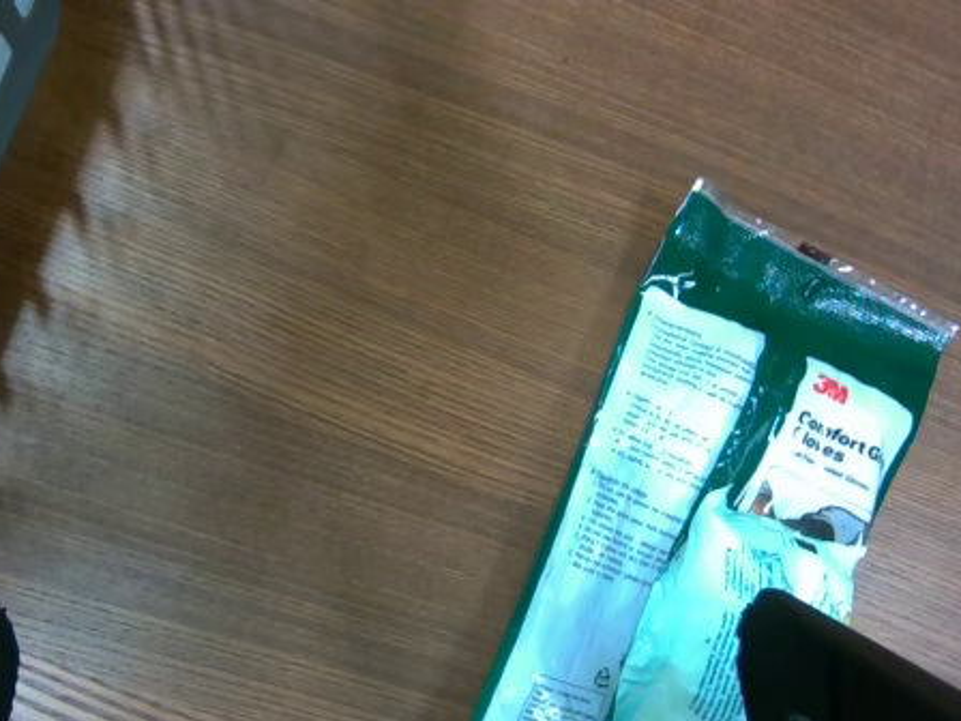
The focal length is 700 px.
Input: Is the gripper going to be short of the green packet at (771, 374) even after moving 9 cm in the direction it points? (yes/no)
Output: Yes
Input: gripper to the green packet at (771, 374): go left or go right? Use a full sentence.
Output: To center on the green packet at (771, 374), the arm must translate right.
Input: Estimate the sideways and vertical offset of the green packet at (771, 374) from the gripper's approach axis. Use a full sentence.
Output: The in-plane displacement from the gripper axis to the green packet at (771, 374) amounts to 15.8 cm right and 4.5 cm down.
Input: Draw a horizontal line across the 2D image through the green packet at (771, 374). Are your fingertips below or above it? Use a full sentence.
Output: The fingertips appear below the green packet at (771, 374) in the 2D image.
